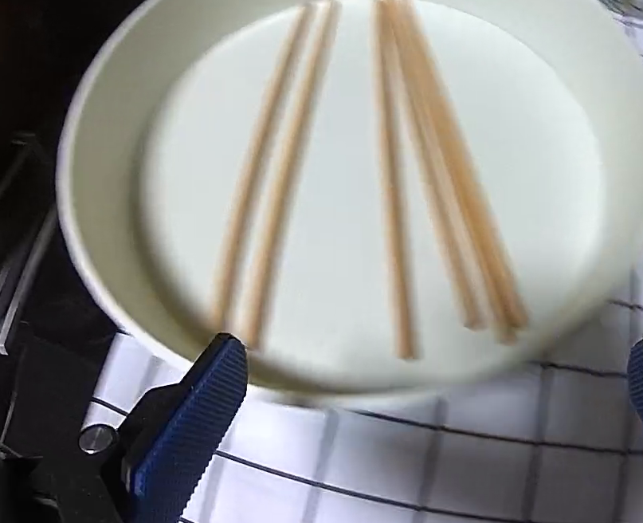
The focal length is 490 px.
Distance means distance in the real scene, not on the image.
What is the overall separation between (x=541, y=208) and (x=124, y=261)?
206 millimetres

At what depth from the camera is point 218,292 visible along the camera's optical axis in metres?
0.229

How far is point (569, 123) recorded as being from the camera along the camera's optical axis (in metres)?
0.243

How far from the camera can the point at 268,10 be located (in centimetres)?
30.2

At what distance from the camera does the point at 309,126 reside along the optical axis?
0.262 meters

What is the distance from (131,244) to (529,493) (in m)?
0.225

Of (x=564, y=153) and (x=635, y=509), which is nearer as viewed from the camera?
(x=635, y=509)

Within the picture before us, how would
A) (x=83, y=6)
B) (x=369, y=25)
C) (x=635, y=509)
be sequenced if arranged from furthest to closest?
(x=83, y=6) → (x=369, y=25) → (x=635, y=509)

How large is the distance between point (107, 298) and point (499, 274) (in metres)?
0.166

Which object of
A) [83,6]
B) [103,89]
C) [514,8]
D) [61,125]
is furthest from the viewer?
[83,6]

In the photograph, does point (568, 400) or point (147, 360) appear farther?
point (147, 360)

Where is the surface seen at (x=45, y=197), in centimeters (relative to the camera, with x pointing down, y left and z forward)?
(-3.6, 19.1, 29.3)

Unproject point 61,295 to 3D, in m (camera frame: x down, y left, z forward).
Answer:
(0.024, 0.160, 0.269)

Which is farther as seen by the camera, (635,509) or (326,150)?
(326,150)

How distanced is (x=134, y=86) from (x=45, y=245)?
0.384ft

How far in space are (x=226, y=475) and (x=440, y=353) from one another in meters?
0.115

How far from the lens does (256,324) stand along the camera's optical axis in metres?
0.219

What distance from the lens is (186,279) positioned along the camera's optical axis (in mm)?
235

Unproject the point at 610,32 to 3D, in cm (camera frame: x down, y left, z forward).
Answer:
(-12.0, -14.8, 20.3)

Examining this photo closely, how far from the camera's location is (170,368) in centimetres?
23.4

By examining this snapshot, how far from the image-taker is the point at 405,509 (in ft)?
0.647

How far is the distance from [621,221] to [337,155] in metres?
0.146

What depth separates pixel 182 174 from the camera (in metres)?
0.261
